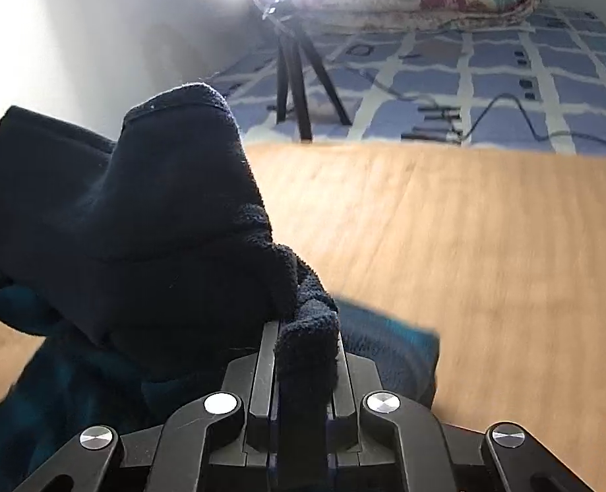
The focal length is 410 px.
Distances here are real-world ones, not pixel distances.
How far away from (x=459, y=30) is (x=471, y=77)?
0.982 feet

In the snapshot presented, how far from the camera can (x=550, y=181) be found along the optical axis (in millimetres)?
347

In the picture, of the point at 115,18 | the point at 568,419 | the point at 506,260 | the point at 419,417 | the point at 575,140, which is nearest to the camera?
the point at 419,417

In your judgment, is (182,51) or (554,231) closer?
(554,231)

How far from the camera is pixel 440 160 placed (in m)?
0.411

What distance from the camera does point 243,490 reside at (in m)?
0.070

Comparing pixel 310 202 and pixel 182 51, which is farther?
pixel 182 51

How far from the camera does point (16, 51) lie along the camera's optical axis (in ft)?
1.448

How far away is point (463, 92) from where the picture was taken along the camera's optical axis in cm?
55.6

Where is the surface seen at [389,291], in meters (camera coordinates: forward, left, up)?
(0.304, -0.066, -0.035)

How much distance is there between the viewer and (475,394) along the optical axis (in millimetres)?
226

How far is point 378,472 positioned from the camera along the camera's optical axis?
0.069m

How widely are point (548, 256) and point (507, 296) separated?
0.191 ft

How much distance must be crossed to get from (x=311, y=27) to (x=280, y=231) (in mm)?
748

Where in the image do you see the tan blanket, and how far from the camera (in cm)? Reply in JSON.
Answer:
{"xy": [539, 283], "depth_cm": 27.2}

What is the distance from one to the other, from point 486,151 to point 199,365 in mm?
389

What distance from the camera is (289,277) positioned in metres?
0.123

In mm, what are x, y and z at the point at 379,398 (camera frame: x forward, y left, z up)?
(83, -17, -33)
